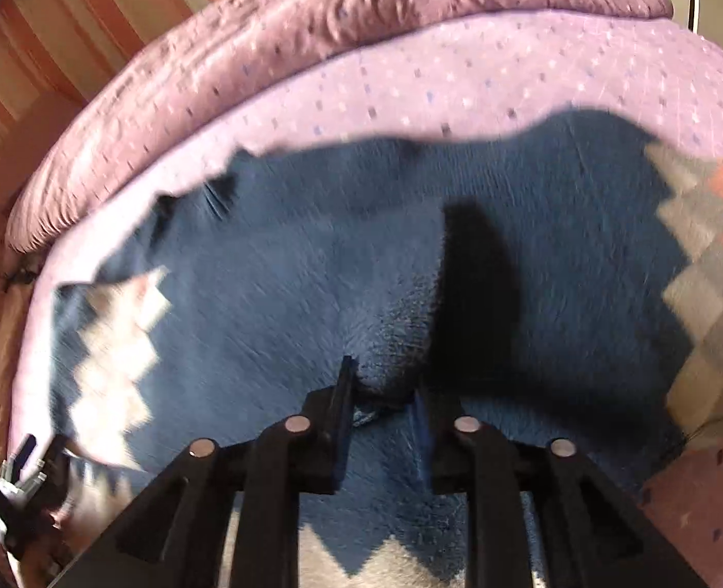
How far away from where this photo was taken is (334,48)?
0.31 meters

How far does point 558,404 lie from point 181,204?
322mm

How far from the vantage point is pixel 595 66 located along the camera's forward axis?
0.17 metres

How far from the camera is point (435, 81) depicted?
22.3 centimetres

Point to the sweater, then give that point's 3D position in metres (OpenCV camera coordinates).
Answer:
(482,273), at (0.052, -0.009, 0.129)

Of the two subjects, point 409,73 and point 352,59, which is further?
point 352,59

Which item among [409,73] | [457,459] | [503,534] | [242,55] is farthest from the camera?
[242,55]

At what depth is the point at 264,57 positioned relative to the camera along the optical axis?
0.30 m

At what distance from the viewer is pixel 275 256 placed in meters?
0.18

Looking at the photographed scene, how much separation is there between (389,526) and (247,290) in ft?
0.48

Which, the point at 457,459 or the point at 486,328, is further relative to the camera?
the point at 486,328

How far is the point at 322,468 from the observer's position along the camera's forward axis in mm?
69

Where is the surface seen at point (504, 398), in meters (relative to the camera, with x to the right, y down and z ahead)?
(0.055, 0.041, 0.109)

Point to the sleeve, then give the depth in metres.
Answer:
[395,355], 0.108 metres

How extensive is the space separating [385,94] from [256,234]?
0.17 m

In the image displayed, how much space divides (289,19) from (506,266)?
0.39 m

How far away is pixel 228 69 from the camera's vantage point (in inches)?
11.98

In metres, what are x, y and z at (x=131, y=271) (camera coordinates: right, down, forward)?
(-0.230, -0.019, 0.254)

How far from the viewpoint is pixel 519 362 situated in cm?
11.0
